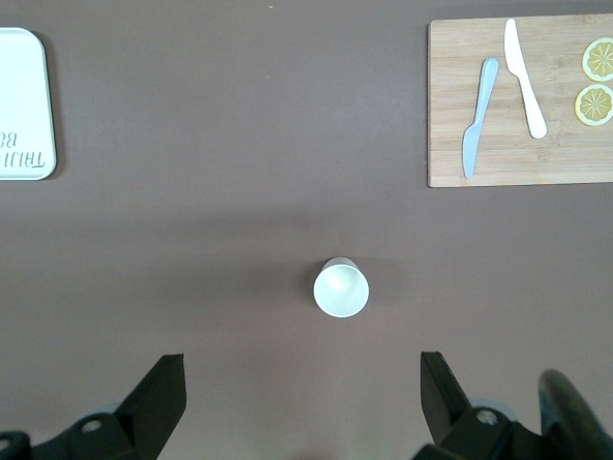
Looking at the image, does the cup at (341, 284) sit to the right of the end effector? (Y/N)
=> Y
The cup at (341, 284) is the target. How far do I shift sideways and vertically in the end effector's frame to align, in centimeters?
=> right 3.3 cm; down 9.1 cm
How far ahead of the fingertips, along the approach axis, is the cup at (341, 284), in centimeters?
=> 40.7 cm
